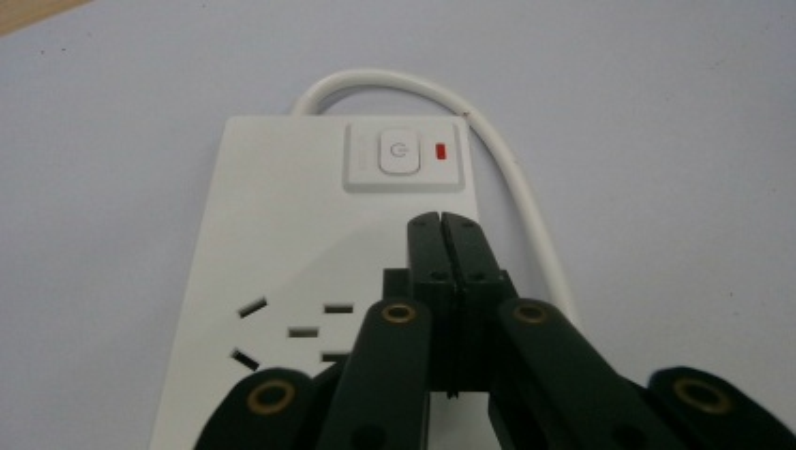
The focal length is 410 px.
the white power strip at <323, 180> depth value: 12.9cm
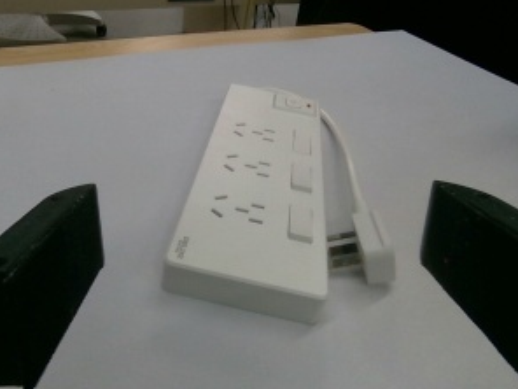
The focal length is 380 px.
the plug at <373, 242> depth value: 21.1cm
